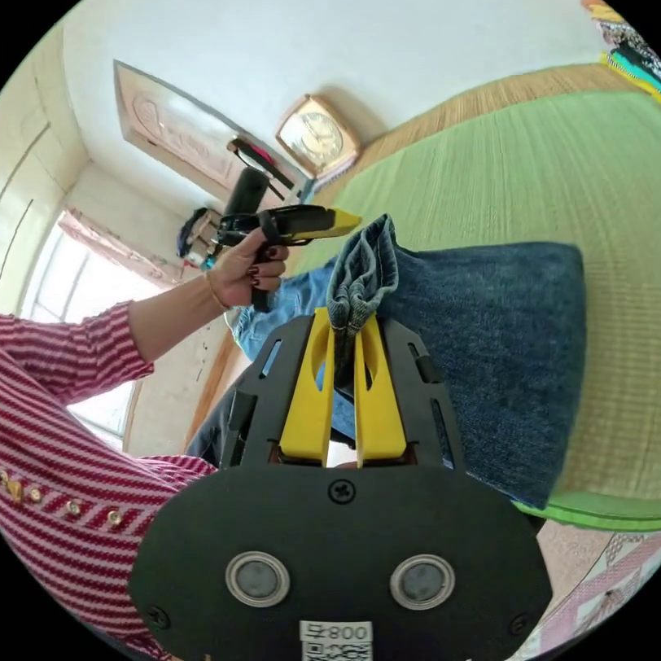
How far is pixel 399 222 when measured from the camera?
50.7 centimetres

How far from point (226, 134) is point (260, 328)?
5.121 feet

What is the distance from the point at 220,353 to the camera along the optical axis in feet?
10.720

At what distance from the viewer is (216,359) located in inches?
129.61

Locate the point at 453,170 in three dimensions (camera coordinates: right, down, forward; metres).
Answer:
(0.293, -0.383, 0.419)

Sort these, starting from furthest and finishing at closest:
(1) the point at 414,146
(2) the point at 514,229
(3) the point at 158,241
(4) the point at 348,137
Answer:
(3) the point at 158,241, (4) the point at 348,137, (1) the point at 414,146, (2) the point at 514,229

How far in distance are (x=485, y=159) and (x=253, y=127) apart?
4.711 ft

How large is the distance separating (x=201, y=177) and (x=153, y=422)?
3.456m

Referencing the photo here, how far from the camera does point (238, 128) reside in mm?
1103

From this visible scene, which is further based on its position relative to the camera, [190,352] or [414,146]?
[190,352]

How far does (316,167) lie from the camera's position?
3.902 ft

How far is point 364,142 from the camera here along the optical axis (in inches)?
37.51

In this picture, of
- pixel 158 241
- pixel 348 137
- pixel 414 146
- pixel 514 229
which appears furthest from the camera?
pixel 158 241

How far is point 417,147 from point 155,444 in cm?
455.3

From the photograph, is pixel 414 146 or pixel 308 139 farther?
pixel 308 139

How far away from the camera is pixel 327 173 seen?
1148 mm

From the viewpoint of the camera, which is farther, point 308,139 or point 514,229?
point 308,139

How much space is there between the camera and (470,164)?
0.383m

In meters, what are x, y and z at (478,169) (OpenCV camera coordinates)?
(0.320, -0.350, 0.360)

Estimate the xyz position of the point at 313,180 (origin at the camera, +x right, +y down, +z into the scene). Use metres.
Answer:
(-0.119, -0.955, 1.279)

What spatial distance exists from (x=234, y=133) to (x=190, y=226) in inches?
52.28

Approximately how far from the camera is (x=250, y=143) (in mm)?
1197

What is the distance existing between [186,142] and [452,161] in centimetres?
221.8
